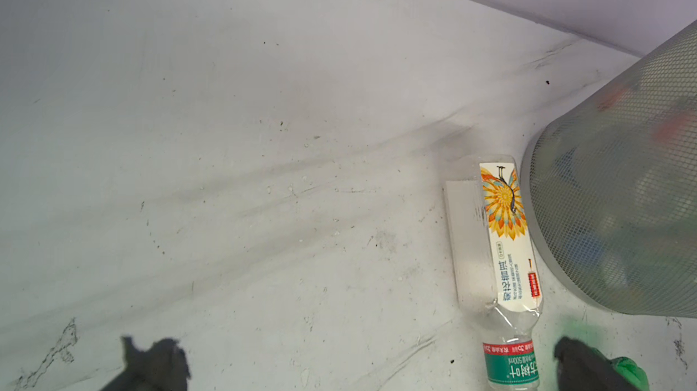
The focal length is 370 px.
Width of the green-white label at (511, 358) please. A rough figure will do.
Answer: About 39 millimeters.
Depth of the sunflower label at (503, 204) from the viewer? A rough figure will do.
Answer: About 320 millimeters.
Tell me the distance from the camera to the green-white label at (511, 358). A rough figure will do.
Answer: About 297 millimeters.
